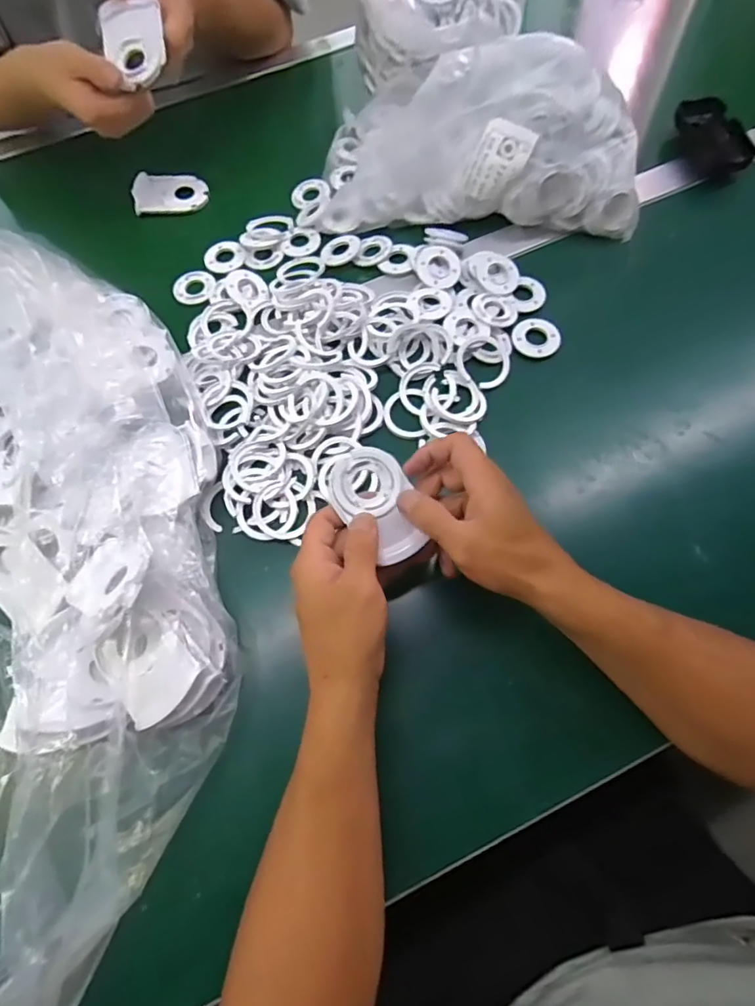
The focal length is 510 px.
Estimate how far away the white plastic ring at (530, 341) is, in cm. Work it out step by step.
Opposite edges: (510, 338), (561, 338)
Real size ≈ 4.8 cm
Size in pixels = 561 − 510 = 51 px
Distance = focal length × real size ÷ size in pixels = 510 × 4.8 ÷ 51 = 48.0 cm
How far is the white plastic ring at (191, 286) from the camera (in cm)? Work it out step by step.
Opposite edges: (172, 288), (215, 288)
Real size ≈ 4.6 cm
Size in pixels = 215 − 172 = 43 px
Distance = focal length × real size ÷ size in pixels = 510 × 4.6 ÷ 43 = 54.6 cm
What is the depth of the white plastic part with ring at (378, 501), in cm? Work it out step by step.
Opposite edges: (345, 453), (407, 559)
Real size ≈ 8.8 cm
Size in pixels = √((407 − 345)² + (559 − 453)²) = 123 px
Distance = focal length × real size ÷ size in pixels = 510 × 8.8 ÷ 123 = 36.5 cm
